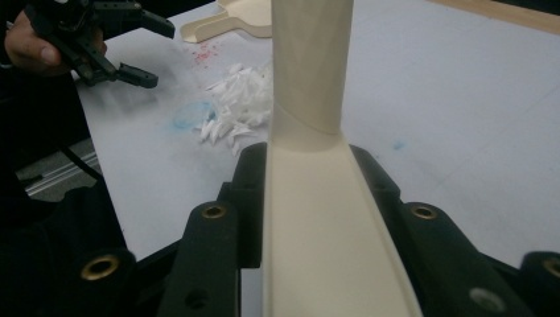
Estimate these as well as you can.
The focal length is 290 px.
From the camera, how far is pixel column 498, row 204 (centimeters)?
20.3 centimeters.
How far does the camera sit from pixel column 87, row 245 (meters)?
0.281 meters.
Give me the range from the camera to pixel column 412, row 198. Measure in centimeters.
21.4 centimeters.
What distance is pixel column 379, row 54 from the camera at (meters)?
0.349 meters.
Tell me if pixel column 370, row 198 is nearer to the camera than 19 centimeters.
Yes.
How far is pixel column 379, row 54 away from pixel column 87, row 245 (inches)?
15.1 inches.
